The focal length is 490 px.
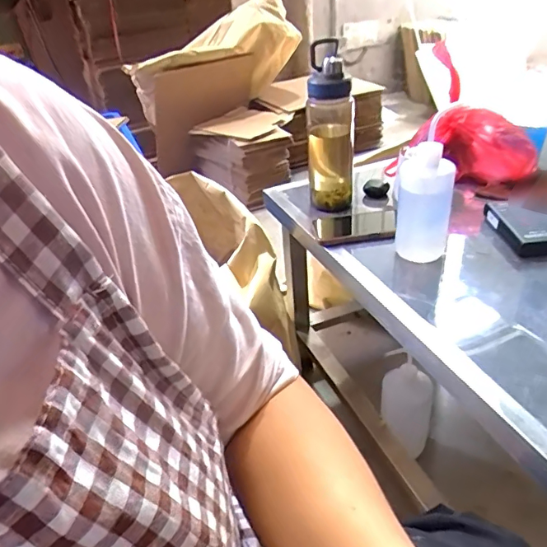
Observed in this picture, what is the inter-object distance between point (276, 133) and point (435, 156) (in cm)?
124.8

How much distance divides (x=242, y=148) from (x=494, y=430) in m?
1.417

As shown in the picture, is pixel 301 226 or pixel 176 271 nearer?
pixel 176 271

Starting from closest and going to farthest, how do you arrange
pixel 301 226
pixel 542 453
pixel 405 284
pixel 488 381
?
1. pixel 542 453
2. pixel 488 381
3. pixel 405 284
4. pixel 301 226

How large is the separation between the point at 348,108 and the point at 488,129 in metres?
0.246

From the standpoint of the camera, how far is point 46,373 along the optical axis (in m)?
0.188

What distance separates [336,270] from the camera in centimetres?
72.2

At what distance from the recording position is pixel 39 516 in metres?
0.155

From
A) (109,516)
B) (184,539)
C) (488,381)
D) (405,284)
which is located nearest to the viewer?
(109,516)

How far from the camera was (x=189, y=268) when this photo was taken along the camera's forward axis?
0.888ft

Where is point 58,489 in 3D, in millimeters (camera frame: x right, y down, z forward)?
(-70, 71, 159)

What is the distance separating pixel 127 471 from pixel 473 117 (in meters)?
0.814

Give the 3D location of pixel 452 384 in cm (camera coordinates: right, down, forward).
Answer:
(19.2, 11.9, 52.2)

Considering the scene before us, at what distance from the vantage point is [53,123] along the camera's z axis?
0.694 ft

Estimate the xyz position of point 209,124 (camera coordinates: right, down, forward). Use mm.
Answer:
(-259, -603, 1975)

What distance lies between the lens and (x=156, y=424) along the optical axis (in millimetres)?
210

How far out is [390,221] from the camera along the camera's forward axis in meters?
0.846

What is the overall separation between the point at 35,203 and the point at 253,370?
6.73 inches

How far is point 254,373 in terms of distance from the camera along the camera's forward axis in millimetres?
309

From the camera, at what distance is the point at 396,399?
2.938 feet

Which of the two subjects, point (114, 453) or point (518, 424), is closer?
point (114, 453)

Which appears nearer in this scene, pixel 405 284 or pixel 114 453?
pixel 114 453

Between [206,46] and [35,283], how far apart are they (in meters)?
1.856
